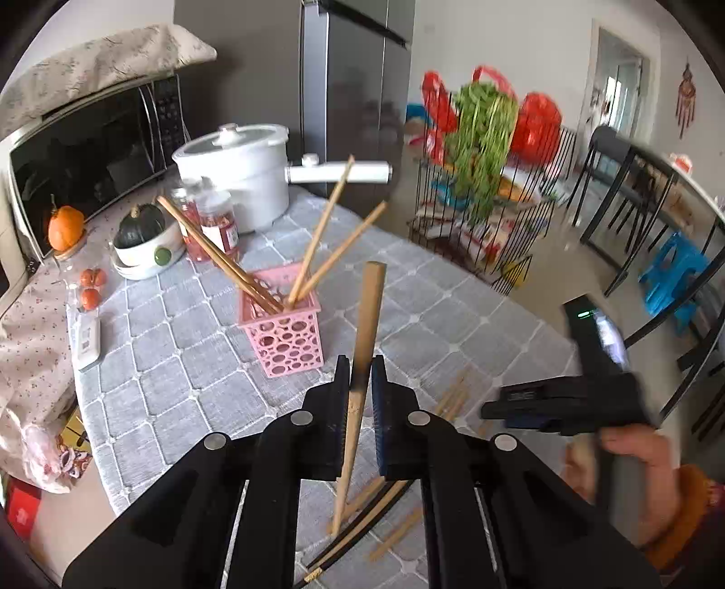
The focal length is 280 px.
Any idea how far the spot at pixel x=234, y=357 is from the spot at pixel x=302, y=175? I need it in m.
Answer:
0.363 m
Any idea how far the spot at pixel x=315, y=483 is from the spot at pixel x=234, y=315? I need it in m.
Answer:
0.246 m
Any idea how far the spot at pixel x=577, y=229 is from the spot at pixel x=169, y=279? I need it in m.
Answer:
2.059 m
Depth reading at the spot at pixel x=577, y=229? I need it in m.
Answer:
1.394 m
